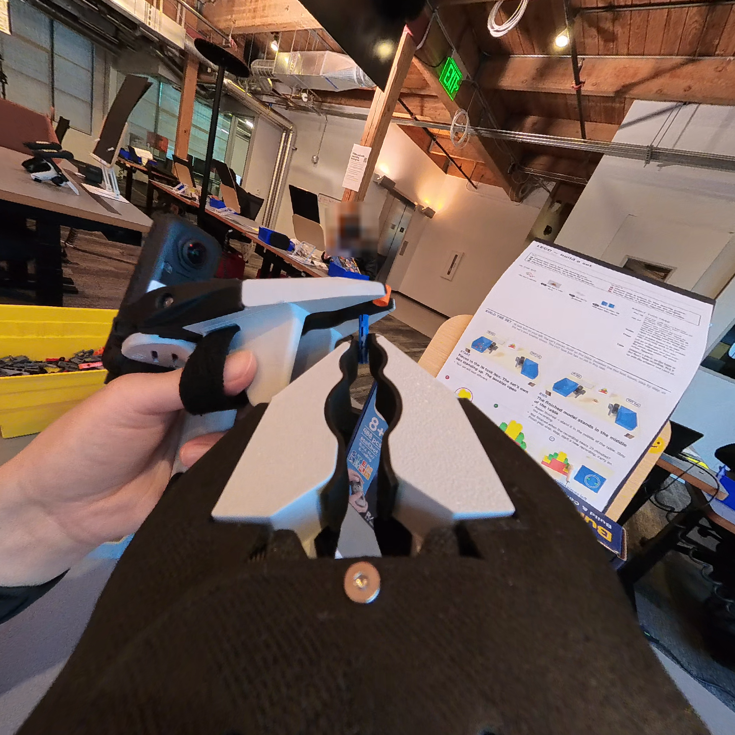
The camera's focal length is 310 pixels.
Question: I need to know which of the printed instruction sheet at [577, 358] and the point at [124, 485] is farther from the camera.
[a] the printed instruction sheet at [577, 358] [b] the point at [124, 485]
Answer: [a] the printed instruction sheet at [577, 358]

Question: Find out if the blue toy box at [368, 445] is farther than 10in from the camera
[a] No [b] Yes
Answer: [b] Yes

Question: depth from camera for the point at [104, 360]
[a] 34.2in [b] 3.5in [c] 7.5in [d] 16.1in
Answer: [c] 7.5in

Question: Range to the point at [141, 614]?
[a] 2.0in [b] 0.9in [c] 0.4in
Answer: [a] 2.0in

